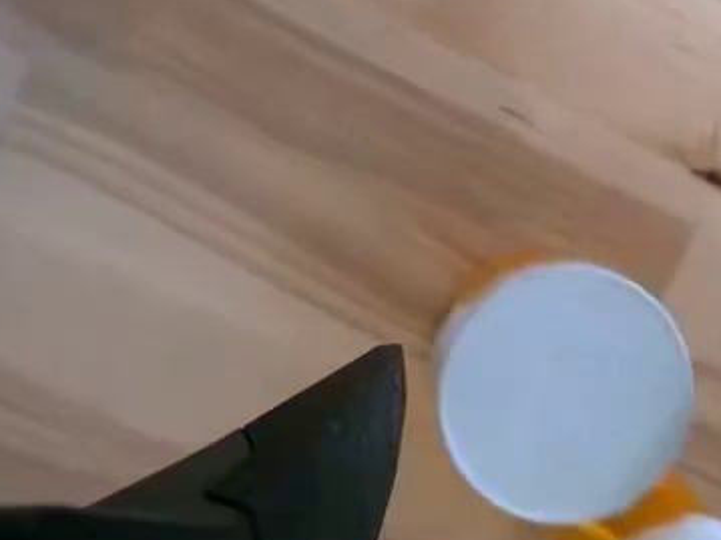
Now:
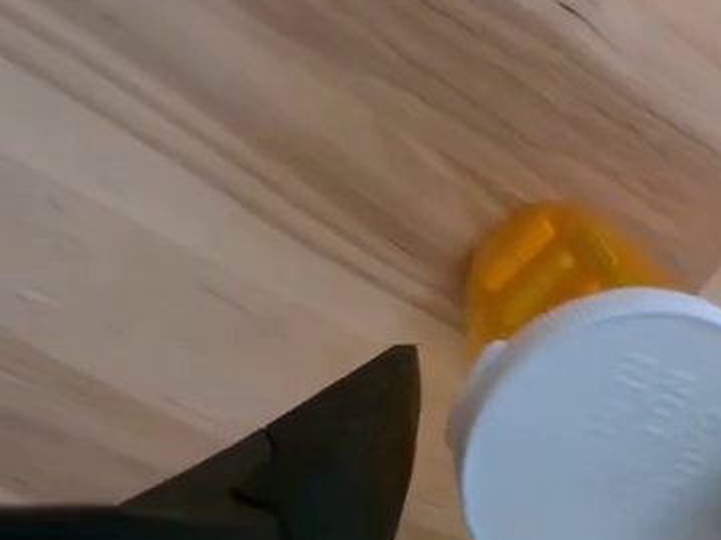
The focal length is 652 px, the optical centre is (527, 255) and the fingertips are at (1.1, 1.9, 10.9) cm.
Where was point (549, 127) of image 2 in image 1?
[503, 198]
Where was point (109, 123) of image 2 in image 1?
[171, 229]
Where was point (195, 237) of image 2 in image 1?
[235, 312]
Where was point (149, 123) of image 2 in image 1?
[201, 226]
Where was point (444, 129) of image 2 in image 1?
[421, 207]
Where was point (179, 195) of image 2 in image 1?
[223, 280]
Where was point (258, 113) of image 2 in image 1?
[282, 210]
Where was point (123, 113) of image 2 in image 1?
[181, 221]
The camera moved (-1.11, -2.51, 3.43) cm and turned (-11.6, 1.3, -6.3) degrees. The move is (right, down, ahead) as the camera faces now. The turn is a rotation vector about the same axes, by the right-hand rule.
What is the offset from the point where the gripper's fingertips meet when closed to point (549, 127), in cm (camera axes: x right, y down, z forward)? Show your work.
Same point in image 1: (503, 198)
Lens distortion: small
Corrected for the turn = (503, 198) rotated by (11.6, -1.3, 6.3) degrees = (501, 58)
Disparity in y = 58 − 127 = -69 px
Pixels from centre = 58 − 255 = -197 px
Depth = (focal length × move down − pixels from centre × move ahead) ÷ disparity = (652 × (-2.51) − (-197) × 3.43) ÷ (-69) = (-1636.52 − (-675.71)) ÷ (-69) = -960.81 ÷ (-69) = 13.9 cm
Right of the camera = (x − centre x) × depth ÷ focal length = (549 − 527) × 13.9 ÷ 652 = 0.5 cm
Down from the camera = (y − centre y) × depth ÷ focal length = (127 − 255) × 13.9 ÷ 652 = -2.7 cm
Offset = (right, down, depth) − fingertips = (0.5, -2.7, 13.9) − (1.1, 1.9, 10.9) = (-0.6, -4.6, 3.0) cm
Between the fingers? no
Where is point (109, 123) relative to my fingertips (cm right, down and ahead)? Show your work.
Same point in image 1: (171, 229)
Lens distortion: small
Corrected for the turn = (171, 229) rotated by (11.6, -1.3, 6.3) degrees = (151, 50)
Disparity in y = 50 − 123 = -73 px
Pixels from centre = 50 − 255 = -205 px
Depth = (focal length × move down − pixels from centre × move ahead) ÷ disparity = (652 × (-2.51) − (-205) × 3.43) ÷ (-73) = (-1636.52 − (-703.15)) ÷ (-73) = -933.37 ÷ (-73) = 12.8 cm
Right of the camera = (x − centre x) × depth ÷ focal length = (109 − 527) × 12.8 ÷ 652 = -8.2 cm
Down from the camera = (y − centre y) × depth ÷ focal length = (123 − 255) × 12.8 ÷ 652 = -2.6 cm
Offset = (right, down, depth) − fingertips = (-8.2, -2.6, 12.8) − (1.1, 1.9, 10.9) = (-9.3, -4.5, 1.9) cm
Between the fingers? no
